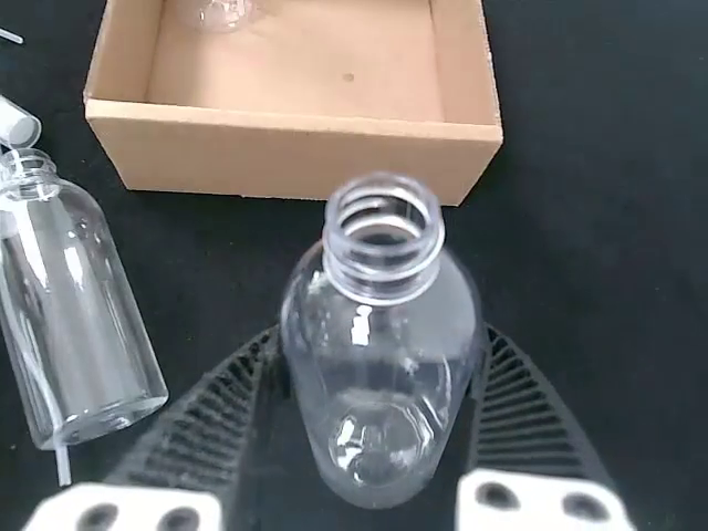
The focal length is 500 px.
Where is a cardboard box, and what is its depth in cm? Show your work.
Pixel: (287, 144)
Edges: (84, 102), (498, 102)
Apparent span = 498 − 84 = 414 px
Actual span ≈ 15.2 cm
Distance from the camera = focal length × actual span / apparent span = 500 × 15.2 / 414 = 18.4 cm
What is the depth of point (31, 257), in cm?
17.7
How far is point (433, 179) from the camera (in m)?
0.211
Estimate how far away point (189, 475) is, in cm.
8.6
